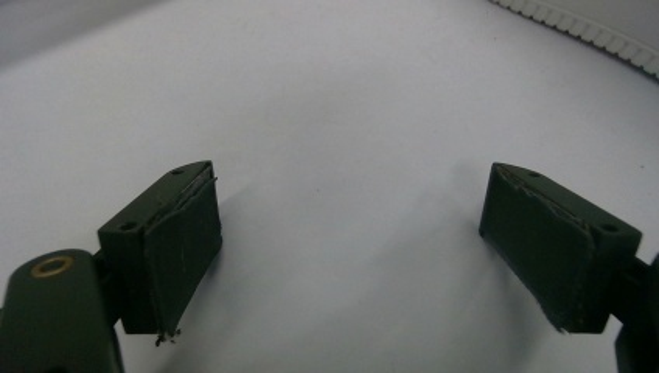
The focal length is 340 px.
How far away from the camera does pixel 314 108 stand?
125 millimetres

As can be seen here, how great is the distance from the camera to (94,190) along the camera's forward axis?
4.24 inches

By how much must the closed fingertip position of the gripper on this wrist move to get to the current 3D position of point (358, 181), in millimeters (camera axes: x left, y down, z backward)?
(0, -4, -1)

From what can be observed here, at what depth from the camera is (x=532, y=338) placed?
0.092 metres

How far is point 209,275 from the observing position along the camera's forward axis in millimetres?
97

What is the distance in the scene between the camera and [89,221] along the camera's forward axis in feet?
0.338

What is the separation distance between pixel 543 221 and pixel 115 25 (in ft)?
0.559

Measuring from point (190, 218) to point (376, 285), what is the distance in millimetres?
54

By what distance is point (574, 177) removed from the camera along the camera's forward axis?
11.4cm

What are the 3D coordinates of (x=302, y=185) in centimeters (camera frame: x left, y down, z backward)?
(0.9, 0.0, -11.1)

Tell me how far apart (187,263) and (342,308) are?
0.144 feet

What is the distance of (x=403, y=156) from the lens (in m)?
0.117

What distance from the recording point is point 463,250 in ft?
0.337

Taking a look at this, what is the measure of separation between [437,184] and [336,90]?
5.2 cm

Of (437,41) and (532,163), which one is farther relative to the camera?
(437,41)

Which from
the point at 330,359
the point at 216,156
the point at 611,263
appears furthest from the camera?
the point at 216,156

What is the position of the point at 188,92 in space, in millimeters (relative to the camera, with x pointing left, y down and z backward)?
(53, -36, -127)

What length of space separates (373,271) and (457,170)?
46 mm

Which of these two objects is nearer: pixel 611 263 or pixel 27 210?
pixel 611 263

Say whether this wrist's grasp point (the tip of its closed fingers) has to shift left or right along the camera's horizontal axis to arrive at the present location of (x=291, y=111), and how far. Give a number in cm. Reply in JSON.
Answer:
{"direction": "left", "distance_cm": 2.4}

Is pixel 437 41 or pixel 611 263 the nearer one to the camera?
pixel 611 263

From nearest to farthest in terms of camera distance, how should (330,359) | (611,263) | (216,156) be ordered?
(611,263) → (330,359) → (216,156)

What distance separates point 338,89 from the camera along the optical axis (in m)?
0.129

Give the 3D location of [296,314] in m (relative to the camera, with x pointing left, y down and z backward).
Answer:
(0.009, 0.035, -0.093)

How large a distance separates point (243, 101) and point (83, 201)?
0.202ft

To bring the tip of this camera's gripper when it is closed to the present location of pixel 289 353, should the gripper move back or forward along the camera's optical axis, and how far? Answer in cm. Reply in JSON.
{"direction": "back", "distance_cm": 2.3}

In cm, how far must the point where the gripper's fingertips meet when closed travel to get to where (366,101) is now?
3.8
